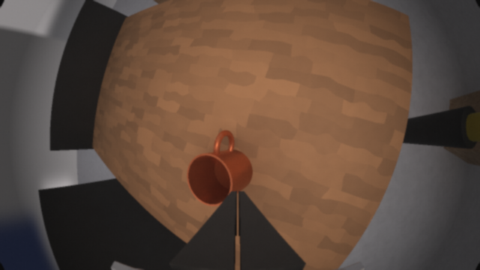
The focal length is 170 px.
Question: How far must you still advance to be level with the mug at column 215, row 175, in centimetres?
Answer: 19.0 cm along the approach axis.

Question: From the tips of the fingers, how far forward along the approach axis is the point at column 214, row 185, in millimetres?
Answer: About 163 mm, forward only.

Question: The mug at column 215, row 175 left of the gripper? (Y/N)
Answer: Y

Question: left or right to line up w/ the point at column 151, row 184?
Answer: Left, no doubt.

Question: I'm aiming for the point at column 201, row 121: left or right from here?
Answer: Left.

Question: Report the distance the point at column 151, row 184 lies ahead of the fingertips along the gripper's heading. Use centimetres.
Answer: Approximately 26.7 cm.

